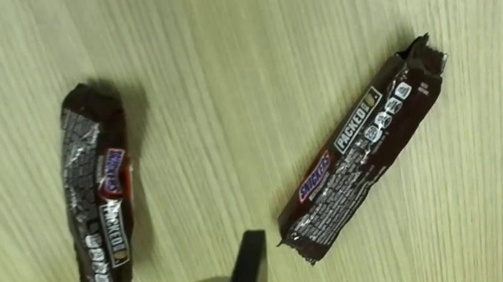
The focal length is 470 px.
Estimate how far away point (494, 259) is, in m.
0.314
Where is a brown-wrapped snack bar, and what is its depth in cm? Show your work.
Pixel: (359, 152)
Opposite edges: (290, 246), (434, 50)
Span in the image = sqrt((434 - 290)**2 + (246 - 50)**2) = 243 px
Actual span ~ 13.3 cm
Depth = focal length * actual span / span in the image = 470 * 13.3 / 243 = 25.7 cm
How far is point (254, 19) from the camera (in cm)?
23.7
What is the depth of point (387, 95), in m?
0.231
